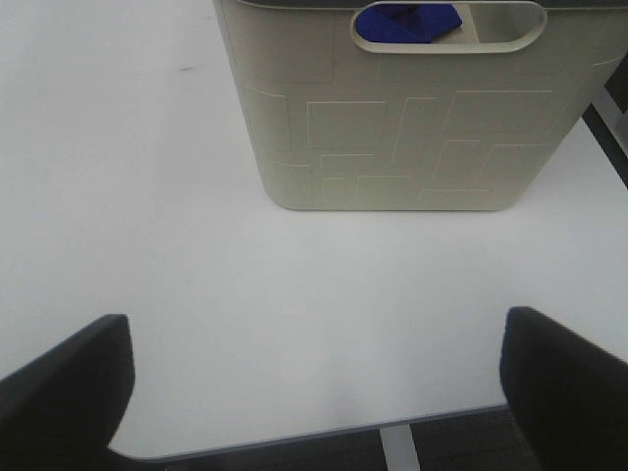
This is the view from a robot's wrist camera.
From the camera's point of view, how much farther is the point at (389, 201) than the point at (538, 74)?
The point at (389, 201) is farther from the camera than the point at (538, 74) by 0.120 m.

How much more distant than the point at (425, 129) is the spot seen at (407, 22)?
The range offset of the spot seen at (407, 22) beyond the point at (425, 129) is 0.183 m.

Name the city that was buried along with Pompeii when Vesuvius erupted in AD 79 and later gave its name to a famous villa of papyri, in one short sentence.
The city was Herculaneum.

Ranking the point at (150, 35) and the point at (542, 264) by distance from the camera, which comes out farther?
Of the point at (150, 35) and the point at (542, 264), the camera is farther from the point at (150, 35).

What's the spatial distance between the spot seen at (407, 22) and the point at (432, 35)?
As the crow flies, the spot seen at (407, 22) to the point at (432, 35) is 0.029 m.

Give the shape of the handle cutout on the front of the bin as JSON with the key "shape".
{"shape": "wide slot with rounded ends"}

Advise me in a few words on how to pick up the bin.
Grip its rim and keep it level.

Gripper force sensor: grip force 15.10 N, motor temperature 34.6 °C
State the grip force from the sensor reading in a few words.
15.10 N

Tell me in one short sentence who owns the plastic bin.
I can't tell from the photo who owns the bin.

